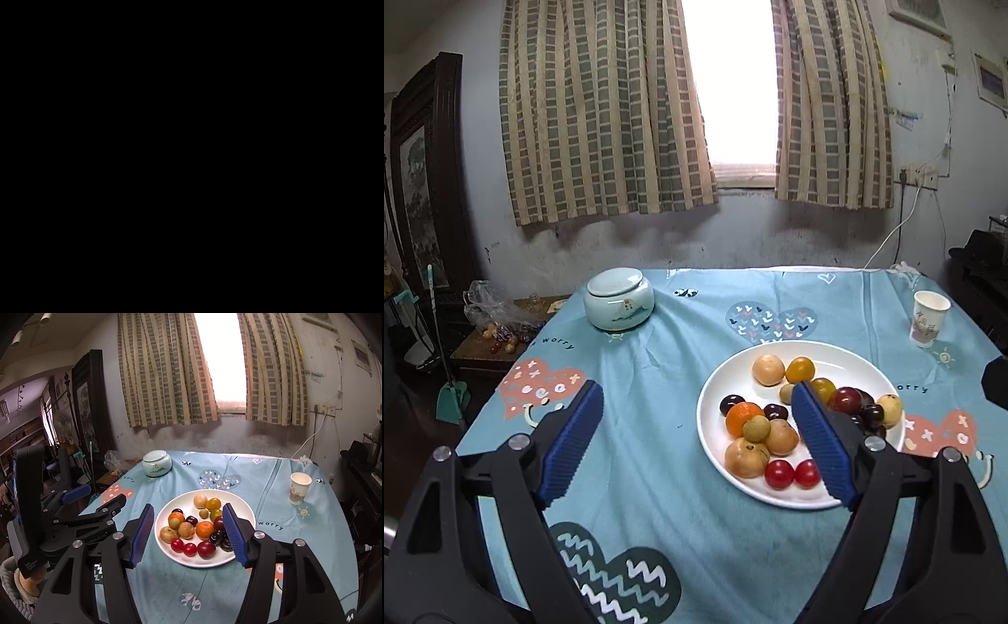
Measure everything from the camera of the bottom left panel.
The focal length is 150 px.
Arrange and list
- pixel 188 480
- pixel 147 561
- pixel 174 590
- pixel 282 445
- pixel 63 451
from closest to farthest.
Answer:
pixel 174 590, pixel 147 561, pixel 188 480, pixel 282 445, pixel 63 451

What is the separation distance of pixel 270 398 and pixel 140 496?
0.90m

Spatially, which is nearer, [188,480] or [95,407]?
[188,480]

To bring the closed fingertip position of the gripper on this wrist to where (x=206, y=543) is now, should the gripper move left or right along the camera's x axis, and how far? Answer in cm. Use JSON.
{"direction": "right", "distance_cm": 3.5}

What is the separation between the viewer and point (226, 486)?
512mm

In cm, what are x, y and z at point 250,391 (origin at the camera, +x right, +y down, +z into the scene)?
(39.1, -50.0, 79.3)

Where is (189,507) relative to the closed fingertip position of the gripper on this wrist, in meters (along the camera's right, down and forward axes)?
(0.001, 0.079, 0.310)

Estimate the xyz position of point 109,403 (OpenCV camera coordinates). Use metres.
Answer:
(-0.904, -0.747, 1.380)

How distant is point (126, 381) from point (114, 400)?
1.105ft

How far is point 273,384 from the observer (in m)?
0.67

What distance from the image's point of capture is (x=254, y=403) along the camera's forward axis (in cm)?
83.2

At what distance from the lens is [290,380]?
0.62 m

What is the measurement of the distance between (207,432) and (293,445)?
28.14 inches

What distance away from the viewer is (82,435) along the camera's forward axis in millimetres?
1526

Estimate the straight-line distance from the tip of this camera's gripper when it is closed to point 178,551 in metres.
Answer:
0.23

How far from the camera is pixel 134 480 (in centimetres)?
62.5

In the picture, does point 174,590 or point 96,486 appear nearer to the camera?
point 174,590

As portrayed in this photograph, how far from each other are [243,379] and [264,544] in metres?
1.12

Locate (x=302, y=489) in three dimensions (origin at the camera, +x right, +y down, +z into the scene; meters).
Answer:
(0.326, 0.059, 0.327)

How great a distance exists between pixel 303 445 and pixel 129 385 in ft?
5.07

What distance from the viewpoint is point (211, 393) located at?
3.134 feet

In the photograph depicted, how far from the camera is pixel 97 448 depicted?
1481 mm

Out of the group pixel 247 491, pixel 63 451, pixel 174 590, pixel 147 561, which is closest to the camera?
pixel 174 590

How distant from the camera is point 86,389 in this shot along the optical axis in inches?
46.72

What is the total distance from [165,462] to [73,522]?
53.5cm

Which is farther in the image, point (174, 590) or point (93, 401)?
point (93, 401)

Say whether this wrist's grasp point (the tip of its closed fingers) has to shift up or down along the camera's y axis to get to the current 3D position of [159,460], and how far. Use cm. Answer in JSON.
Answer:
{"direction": "up", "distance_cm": 7.2}
